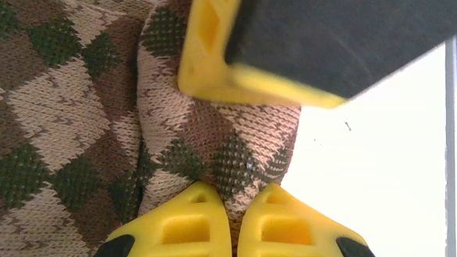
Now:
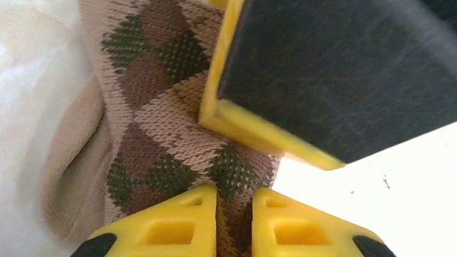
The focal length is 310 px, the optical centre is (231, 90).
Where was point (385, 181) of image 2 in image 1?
[346, 123]
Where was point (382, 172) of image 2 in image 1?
[343, 115]
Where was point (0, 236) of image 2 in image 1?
out of view
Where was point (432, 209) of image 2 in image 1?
[389, 145]
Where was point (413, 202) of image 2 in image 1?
[372, 141]
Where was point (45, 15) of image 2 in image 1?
out of view
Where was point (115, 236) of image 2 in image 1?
on the gripper
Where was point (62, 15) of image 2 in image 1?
out of view
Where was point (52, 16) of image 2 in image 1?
out of view
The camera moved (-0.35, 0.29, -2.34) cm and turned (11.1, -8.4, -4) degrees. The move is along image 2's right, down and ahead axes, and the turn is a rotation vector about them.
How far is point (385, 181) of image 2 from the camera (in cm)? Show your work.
Match in image 1: (346, 123)
Lens distortion: small
Corrected for the turn = (346, 123) rotated by (-11.1, 8.4, 4) degrees = (403, 201)
Shift in y = 201 - 181 = 20 px
Pixels from centre = 201 - 90 = 111 px
Depth = (focal length * move down - pixels from centre * move ahead) / shift = (310 * 0.29 - 111 * (-2.34)) / 20 = (89.9 - (-259.74)) / 20 = 349.64 / 20 = 17.5 cm
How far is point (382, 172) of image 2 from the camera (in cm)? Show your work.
Match in image 1: (343, 115)
Lens distortion: small
Corrected for the turn = (343, 115) rotated by (-11.1, 8.4, 4) degrees = (399, 192)
Shift in y = 192 - 172 = 20 px
Pixels from centre = 192 - 90 = 102 px
Depth = (focal length * move down - pixels from centre * move ahead) / shift = (310 * 0.29 - 102 * (-2.34)) / 20 = (89.9 - (-238.68)) / 20 = 328.58 / 20 = 16.4 cm
